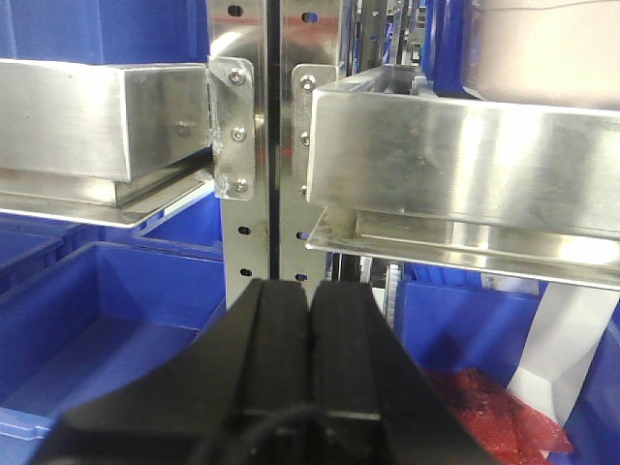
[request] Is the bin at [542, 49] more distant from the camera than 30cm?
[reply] Yes.
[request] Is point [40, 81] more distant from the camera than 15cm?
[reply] Yes.
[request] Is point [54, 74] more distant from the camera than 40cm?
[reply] No.
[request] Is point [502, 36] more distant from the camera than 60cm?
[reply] No.
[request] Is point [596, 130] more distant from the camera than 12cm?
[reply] Yes.
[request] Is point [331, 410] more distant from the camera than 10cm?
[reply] No.
